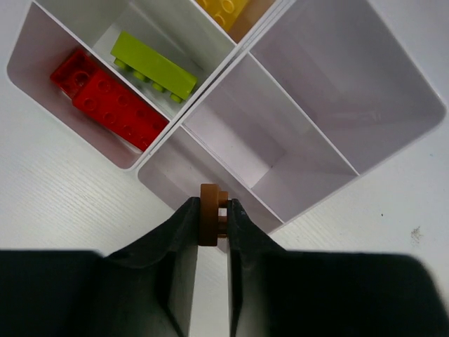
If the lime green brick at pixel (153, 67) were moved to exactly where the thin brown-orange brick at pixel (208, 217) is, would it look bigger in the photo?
yes
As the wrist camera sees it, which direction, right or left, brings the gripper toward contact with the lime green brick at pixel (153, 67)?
left
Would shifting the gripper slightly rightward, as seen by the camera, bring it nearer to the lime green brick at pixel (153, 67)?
no
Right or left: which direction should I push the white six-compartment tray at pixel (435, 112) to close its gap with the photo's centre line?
left
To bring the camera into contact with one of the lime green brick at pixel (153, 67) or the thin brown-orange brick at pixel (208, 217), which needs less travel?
the thin brown-orange brick
